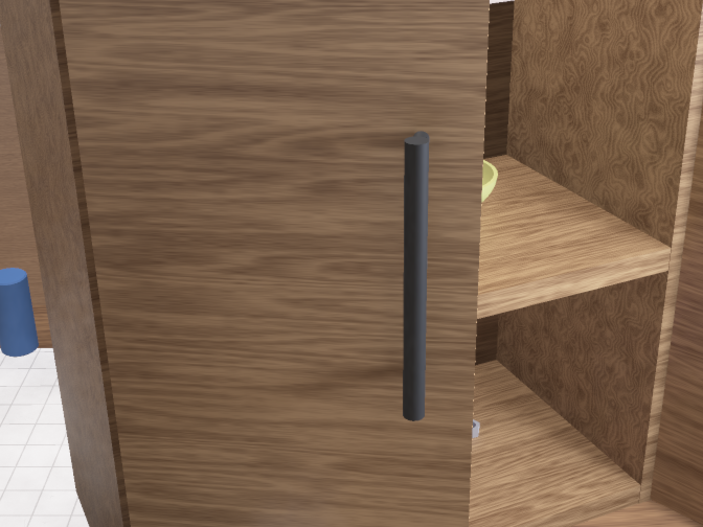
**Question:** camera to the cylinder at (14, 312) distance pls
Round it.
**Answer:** Approx. 104 centimeters.

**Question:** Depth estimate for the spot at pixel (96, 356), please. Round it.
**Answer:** Approx. 60 centimeters.

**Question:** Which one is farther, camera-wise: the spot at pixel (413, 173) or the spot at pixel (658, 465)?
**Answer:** The spot at pixel (658, 465).

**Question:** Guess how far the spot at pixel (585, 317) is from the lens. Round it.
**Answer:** Approx. 86 centimeters.

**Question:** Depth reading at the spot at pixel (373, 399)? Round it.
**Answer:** Approx. 57 centimeters.

